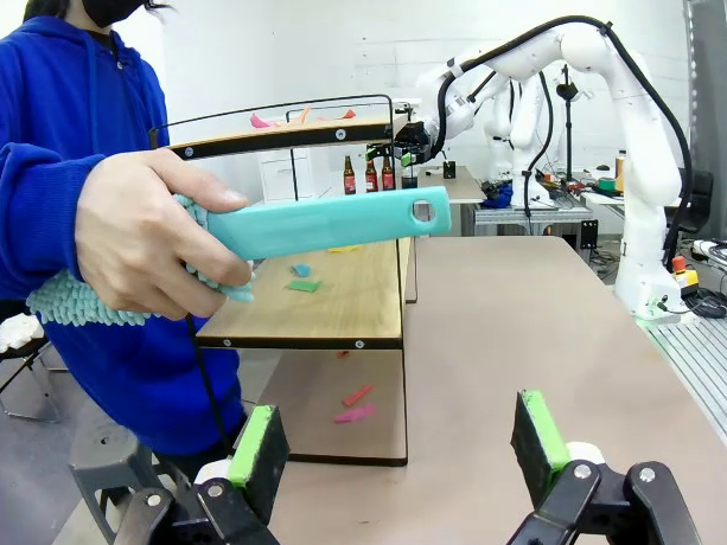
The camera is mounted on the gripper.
Input: Please tell me the depth of pixel <129, 255> as seen from the camera.
Output: 204 mm.
Input: Please identify which of pixel <312, 55> and pixel <102, 269> is nearest the camera.
Output: Pixel <102, 269>.
Input: Tell me which of pixel <64, 192> and pixel <384, 470> sits nearer to the lens.
Output: Pixel <64, 192>.
Input: ok so pixel <399, 70> and pixel <19, 268>, which one is further away from the camera in this shot
Output: Pixel <399, 70>.
Input: I'm wondering how far pixel <102, 269> is from pixel <129, 255>.
Output: 27 mm.
Input: What's the length of the vector from pixel <399, 70> to pixel <312, 55>?
Output: 669 mm.
